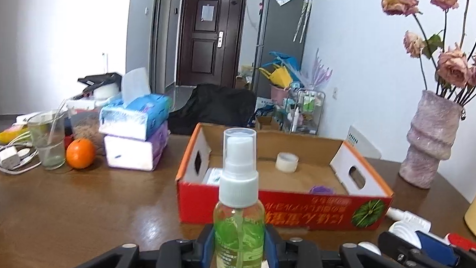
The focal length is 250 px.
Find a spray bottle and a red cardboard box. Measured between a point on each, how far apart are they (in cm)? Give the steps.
Spray bottle: pixel (238, 213), depth: about 12.8 cm
Red cardboard box: pixel (360, 202), depth: about 33.5 cm
Gap across the image: about 18.0 cm
Depth gap = 33.5 - 12.8 = 20.7 cm
Total distance = sqrt(gap across the image^2 + depth gap^2) = sqrt(18.0^2 + 20.7^2) = 27.4 cm
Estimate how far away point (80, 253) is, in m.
0.261
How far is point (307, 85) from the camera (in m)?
2.155
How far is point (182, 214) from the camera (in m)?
0.338
